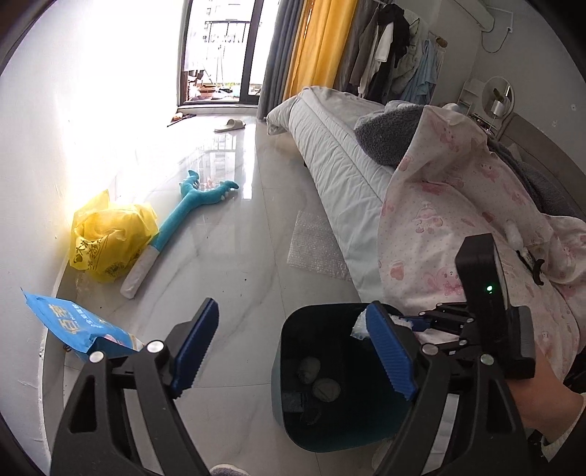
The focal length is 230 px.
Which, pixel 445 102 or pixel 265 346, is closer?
pixel 265 346

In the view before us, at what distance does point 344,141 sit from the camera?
1.871 feet

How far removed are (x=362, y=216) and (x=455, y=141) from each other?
0.25m

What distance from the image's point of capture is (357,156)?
0.51 metres

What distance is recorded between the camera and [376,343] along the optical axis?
3.91 inches

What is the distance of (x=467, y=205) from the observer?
1.125ft

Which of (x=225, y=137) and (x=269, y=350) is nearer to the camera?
(x=269, y=350)

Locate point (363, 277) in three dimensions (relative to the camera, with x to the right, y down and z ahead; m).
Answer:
(0.153, 0.074, 0.454)

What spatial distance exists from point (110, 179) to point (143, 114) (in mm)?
521

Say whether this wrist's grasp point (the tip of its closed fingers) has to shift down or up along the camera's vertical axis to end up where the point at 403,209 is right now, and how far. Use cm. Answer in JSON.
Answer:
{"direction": "up", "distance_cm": 9.4}

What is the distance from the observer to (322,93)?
0.80m

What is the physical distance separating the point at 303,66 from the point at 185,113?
109.4cm

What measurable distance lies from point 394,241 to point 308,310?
0.620ft

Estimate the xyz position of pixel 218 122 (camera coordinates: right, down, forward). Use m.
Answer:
(-0.570, -0.938, 1.522)

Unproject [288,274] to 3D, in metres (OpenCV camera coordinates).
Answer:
(-0.009, 0.098, 0.704)

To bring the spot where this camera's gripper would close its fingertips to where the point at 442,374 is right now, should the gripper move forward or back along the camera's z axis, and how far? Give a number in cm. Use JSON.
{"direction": "back", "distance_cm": 7.5}

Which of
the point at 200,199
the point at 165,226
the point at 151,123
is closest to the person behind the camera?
the point at 165,226

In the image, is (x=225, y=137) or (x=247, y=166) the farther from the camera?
(x=225, y=137)

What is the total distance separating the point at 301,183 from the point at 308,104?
38.2 centimetres

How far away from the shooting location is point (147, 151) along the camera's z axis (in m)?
1.11

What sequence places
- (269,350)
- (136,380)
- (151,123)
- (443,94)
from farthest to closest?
(443,94), (151,123), (269,350), (136,380)

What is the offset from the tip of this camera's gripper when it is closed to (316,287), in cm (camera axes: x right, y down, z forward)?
(7.8, 10.5, 55.4)

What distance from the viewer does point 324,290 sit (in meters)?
0.68

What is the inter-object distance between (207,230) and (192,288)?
235 mm

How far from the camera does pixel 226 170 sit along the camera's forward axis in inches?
41.17

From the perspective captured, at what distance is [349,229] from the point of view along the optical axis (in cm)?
50.6

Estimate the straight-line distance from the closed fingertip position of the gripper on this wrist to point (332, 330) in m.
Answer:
0.30
